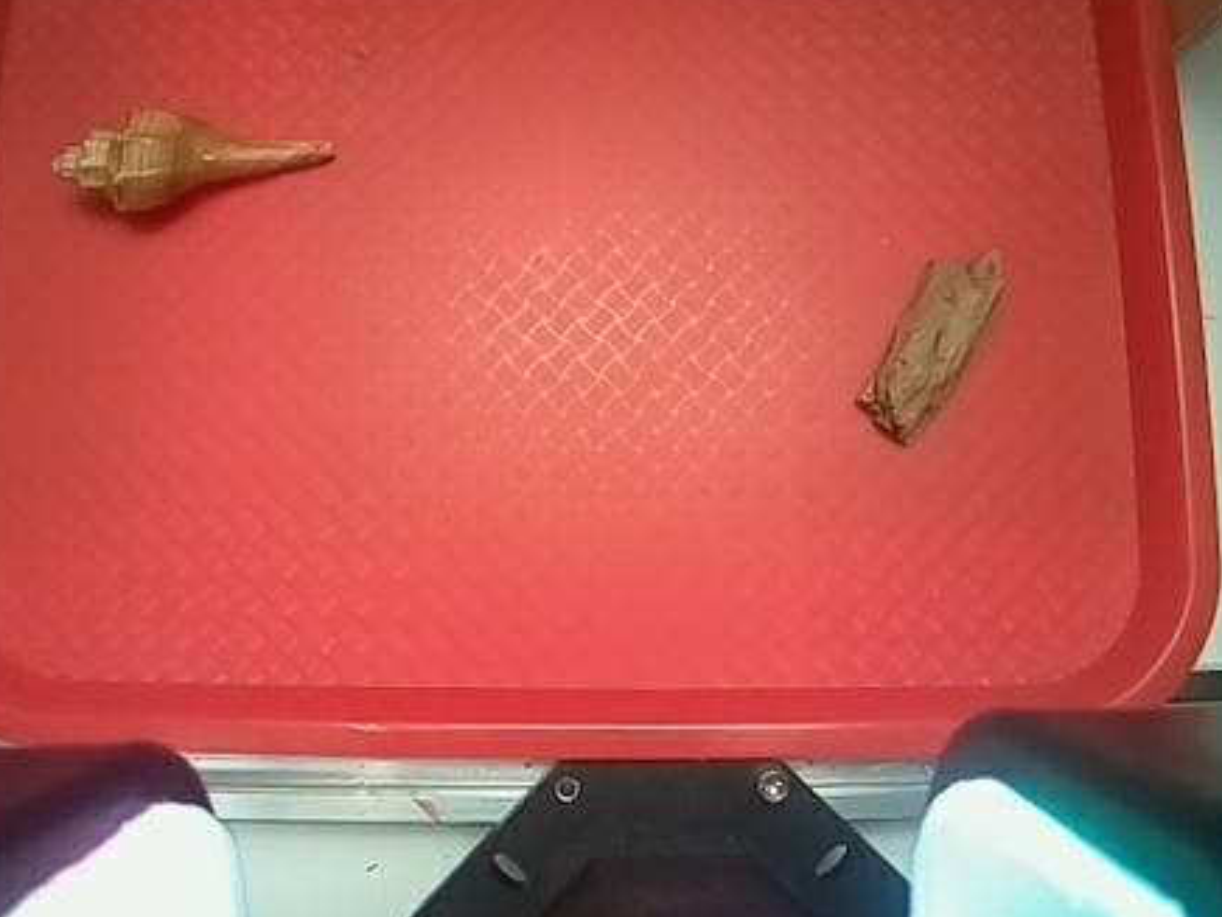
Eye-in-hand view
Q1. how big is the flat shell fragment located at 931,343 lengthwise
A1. 2.5 in

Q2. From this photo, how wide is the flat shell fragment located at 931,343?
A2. 0.9 in

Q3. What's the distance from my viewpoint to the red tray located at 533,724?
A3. 10.8 in

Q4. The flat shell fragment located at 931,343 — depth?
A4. 11.3 in

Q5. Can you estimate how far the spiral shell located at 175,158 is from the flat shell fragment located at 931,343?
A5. 9.7 in

